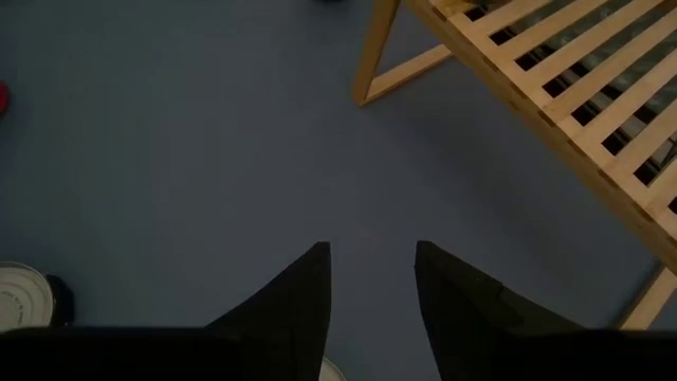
[request] Find the depth of the spot at (x=343, y=34). Use centimeters. Reply in plain English.
[reply] 46.0 cm.
[request] From this vantage point, how far off is the spot at (x=606, y=252) (centimeters)? Reply in plain English.
[reply] Roughly 39.1 cm from the viewpoint.
[request] Please give distance of the spot at (x=171, y=157) from the spot at (x=606, y=252). Use centimeters. Reply in plain English.
[reply] approx 49.1 cm
